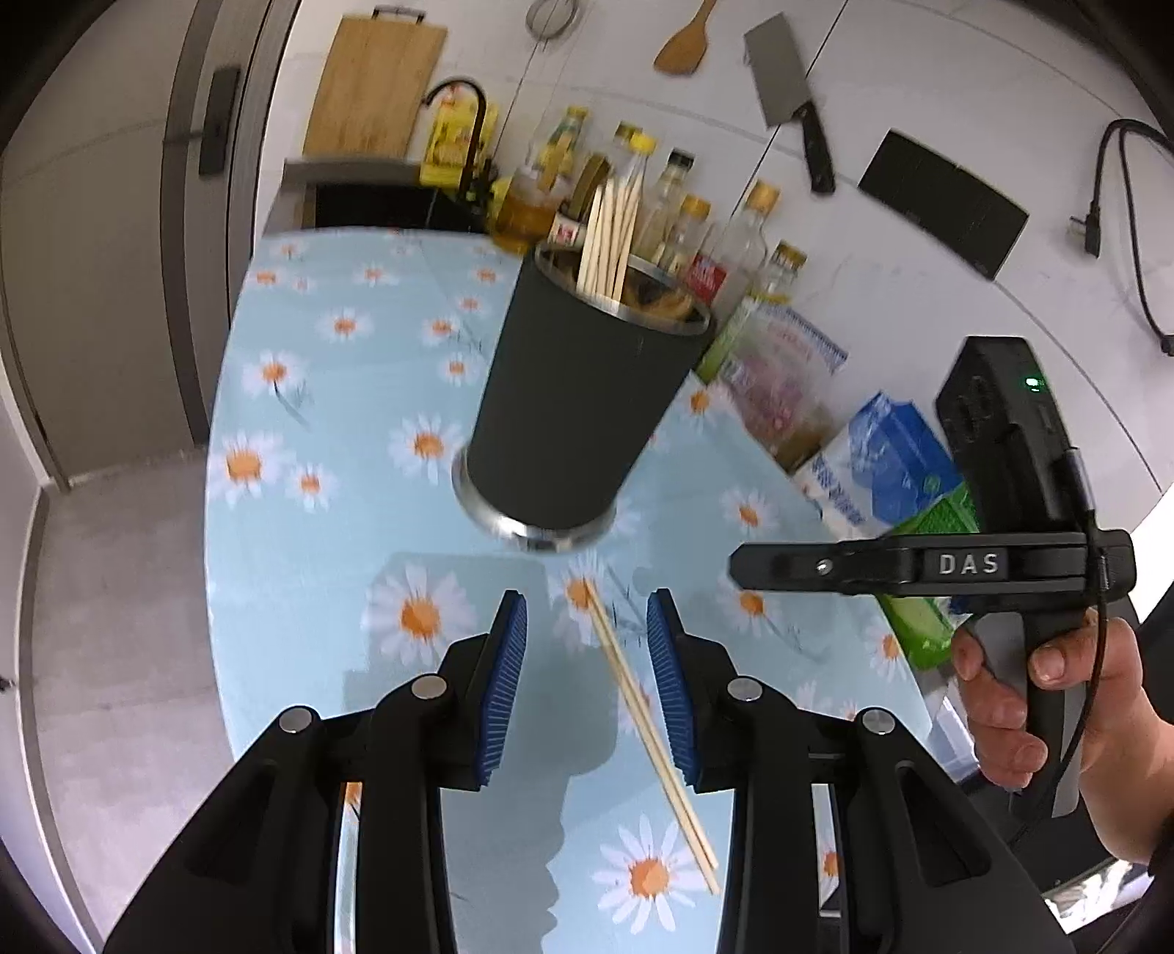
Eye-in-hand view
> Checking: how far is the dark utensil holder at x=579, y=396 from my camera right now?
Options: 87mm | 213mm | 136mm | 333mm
213mm
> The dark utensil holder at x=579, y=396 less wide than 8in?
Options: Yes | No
Yes
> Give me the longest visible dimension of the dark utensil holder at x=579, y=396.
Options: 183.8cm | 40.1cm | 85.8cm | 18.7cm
18.7cm
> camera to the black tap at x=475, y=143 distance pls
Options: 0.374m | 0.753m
0.753m
